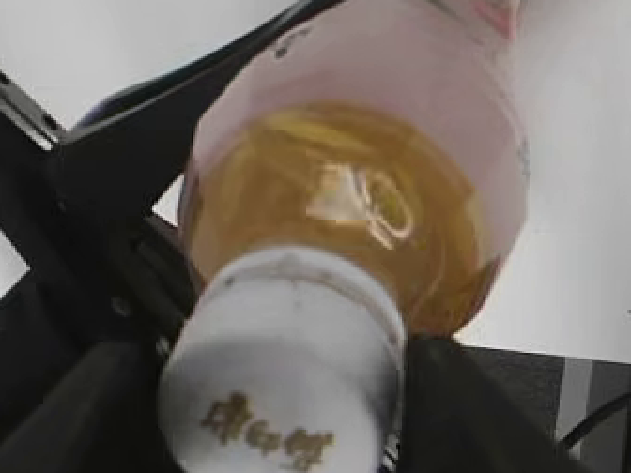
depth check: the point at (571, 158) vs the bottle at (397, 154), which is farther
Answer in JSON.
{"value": "point at (571, 158)"}

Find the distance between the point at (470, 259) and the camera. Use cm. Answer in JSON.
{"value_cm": 14.6}

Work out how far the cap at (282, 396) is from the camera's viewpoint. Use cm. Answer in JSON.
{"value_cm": 10.9}

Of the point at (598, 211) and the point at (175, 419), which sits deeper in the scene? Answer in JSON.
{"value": "point at (598, 211)"}

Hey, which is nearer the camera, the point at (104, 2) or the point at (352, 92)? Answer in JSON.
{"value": "point at (352, 92)"}

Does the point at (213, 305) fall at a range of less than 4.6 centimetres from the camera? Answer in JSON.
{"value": false}

